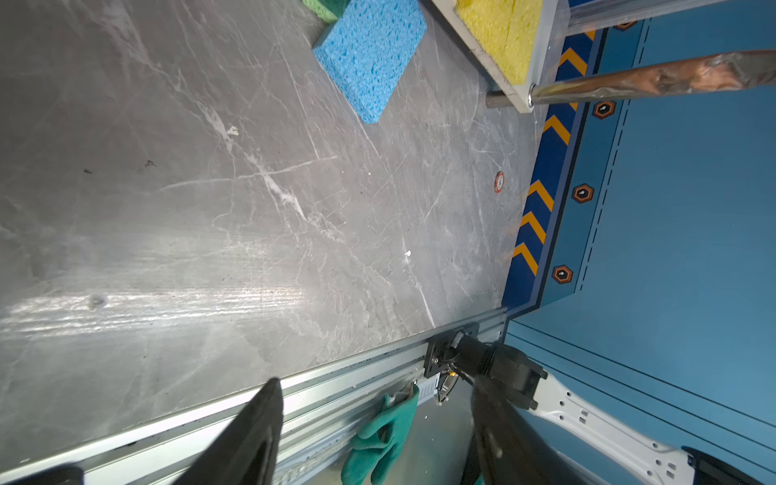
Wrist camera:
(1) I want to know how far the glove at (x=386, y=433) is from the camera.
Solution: Approximately 37.1 cm
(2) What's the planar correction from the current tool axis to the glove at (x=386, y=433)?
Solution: 1.5 cm to the right, then 30.1 cm down
